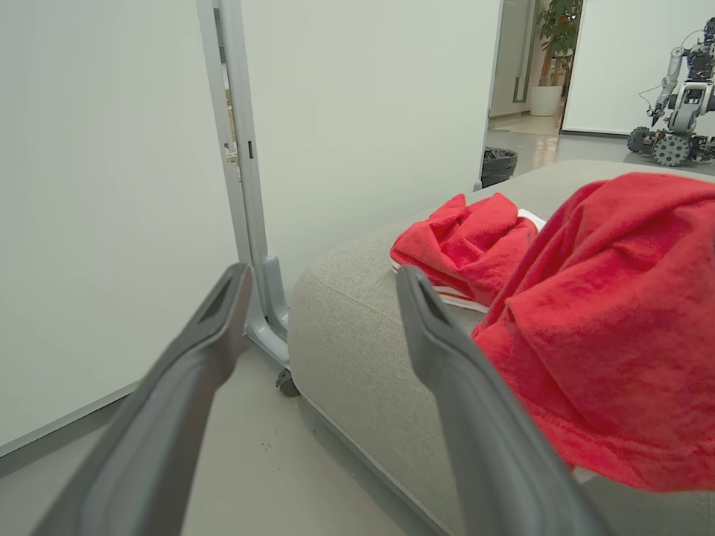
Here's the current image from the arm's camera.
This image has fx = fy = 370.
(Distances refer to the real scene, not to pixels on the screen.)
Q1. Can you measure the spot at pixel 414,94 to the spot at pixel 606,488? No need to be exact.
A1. ~962 mm

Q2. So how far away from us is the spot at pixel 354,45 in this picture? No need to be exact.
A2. About 818 mm from the camera.

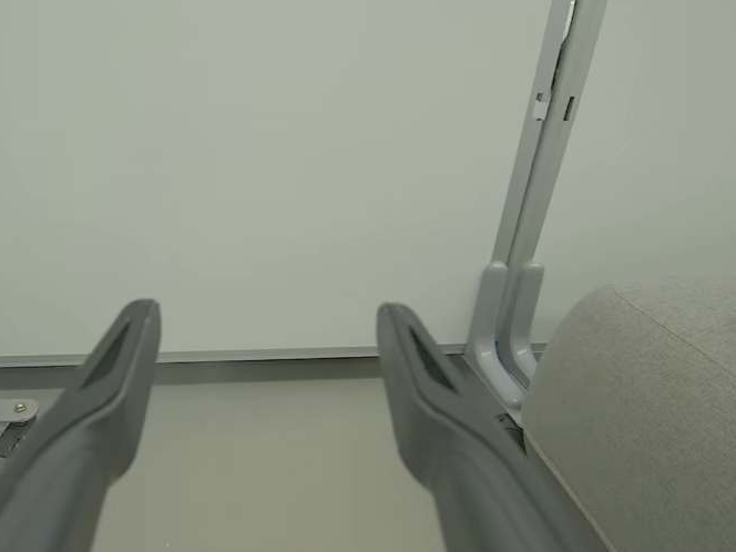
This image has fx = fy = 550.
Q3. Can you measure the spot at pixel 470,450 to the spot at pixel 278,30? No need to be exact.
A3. ~714 mm

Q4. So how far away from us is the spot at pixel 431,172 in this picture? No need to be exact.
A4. About 845 mm from the camera.

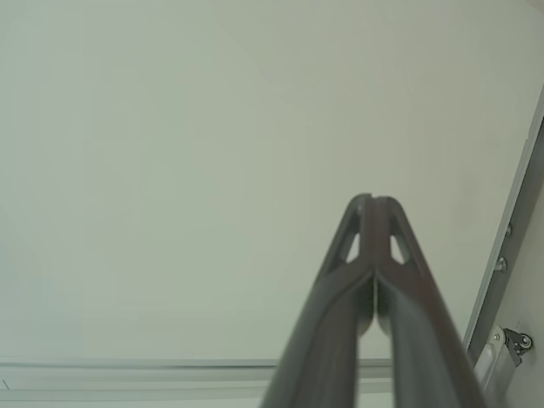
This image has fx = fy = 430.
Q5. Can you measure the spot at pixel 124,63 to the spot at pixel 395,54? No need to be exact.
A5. ~458 mm

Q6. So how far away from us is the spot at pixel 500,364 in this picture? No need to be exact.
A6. About 969 mm from the camera.

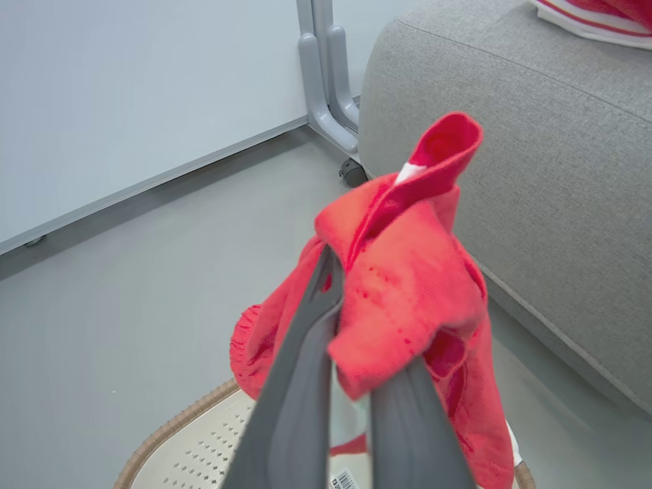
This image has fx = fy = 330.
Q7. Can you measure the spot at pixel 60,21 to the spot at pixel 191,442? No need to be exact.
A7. ~526 mm

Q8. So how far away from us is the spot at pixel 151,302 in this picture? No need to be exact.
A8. About 544 mm from the camera.

